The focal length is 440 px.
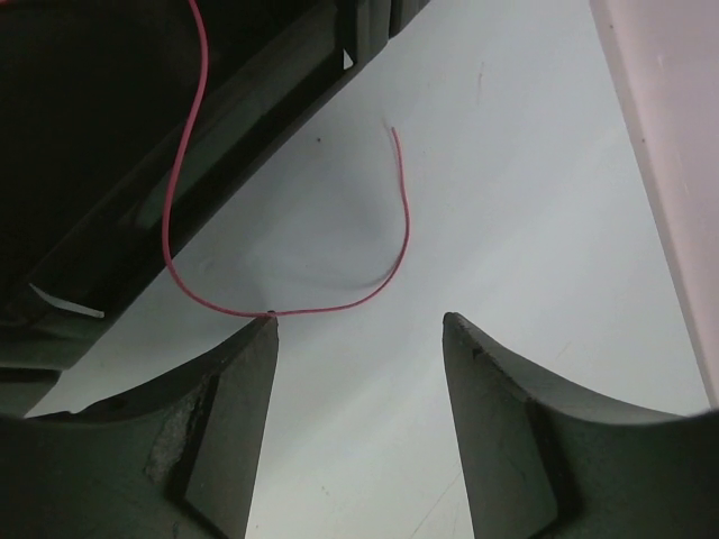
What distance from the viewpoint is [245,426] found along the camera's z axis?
11.3 cm

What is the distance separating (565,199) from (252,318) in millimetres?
164

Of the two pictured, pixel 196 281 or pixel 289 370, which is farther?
pixel 289 370

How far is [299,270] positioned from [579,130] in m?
0.16

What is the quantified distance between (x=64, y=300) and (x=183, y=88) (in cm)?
7.0

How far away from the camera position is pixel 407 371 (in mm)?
189

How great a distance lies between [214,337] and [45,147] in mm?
72

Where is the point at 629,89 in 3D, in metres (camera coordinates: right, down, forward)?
(0.141, -0.098, 0.230)

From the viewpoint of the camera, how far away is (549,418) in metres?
0.07

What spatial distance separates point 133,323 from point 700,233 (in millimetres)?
325

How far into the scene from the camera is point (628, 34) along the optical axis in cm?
22.0

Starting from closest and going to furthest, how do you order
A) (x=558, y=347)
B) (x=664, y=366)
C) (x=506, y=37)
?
(x=506, y=37) < (x=558, y=347) < (x=664, y=366)

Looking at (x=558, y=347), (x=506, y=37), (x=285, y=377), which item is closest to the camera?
(x=285, y=377)

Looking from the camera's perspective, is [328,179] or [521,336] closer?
[328,179]

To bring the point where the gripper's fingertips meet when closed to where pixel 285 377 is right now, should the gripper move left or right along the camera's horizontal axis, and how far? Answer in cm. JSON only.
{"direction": "left", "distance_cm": 2.7}

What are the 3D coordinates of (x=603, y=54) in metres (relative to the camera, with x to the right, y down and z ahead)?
(0.119, -0.108, 0.215)

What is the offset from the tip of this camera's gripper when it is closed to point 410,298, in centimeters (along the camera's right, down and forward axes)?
(2.2, -0.7, 3.4)

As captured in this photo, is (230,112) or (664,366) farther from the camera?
(664,366)

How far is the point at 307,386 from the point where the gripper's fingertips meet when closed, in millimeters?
37

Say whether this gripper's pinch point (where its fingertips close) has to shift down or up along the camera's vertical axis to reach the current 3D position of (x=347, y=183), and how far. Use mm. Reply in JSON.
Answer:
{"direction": "up", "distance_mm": 51}

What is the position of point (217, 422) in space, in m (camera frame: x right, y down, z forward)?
(-0.031, 0.031, 0.091)

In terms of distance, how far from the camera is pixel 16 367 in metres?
0.08

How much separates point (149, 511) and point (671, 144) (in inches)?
11.84

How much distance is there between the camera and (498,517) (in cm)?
9.4

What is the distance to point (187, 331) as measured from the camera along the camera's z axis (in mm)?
143

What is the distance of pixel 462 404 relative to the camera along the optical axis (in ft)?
0.41

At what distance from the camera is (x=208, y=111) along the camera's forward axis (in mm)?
93
